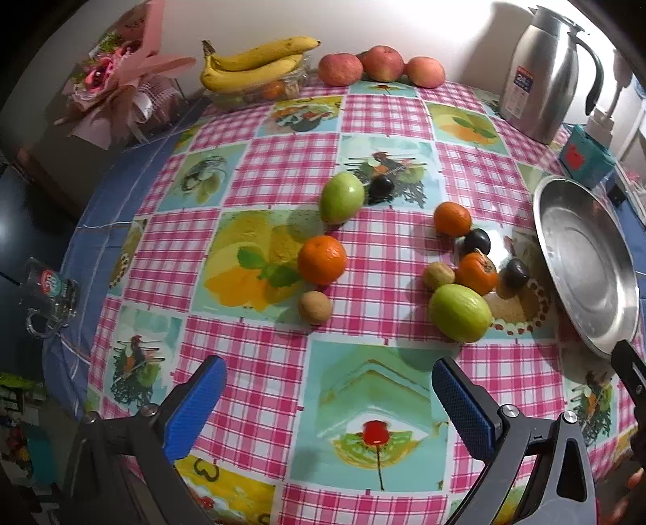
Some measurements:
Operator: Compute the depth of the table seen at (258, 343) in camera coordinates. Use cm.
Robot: 19.7cm
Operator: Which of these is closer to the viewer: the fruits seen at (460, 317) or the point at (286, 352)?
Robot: the fruits seen at (460, 317)
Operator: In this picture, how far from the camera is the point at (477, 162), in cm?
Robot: 24.5cm
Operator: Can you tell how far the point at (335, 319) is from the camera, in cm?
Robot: 19.9cm
